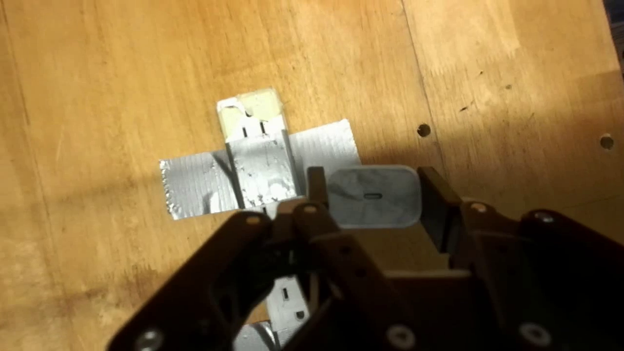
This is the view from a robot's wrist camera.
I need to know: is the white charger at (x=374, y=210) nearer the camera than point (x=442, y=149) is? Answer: yes
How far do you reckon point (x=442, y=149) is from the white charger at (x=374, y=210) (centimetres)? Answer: 13.2 centimetres
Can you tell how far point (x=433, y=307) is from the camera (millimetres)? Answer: 84 millimetres
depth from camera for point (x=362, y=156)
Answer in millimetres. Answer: 273 millimetres
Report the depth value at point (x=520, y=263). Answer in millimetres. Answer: 92 millimetres
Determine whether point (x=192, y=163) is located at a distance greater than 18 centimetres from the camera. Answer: yes
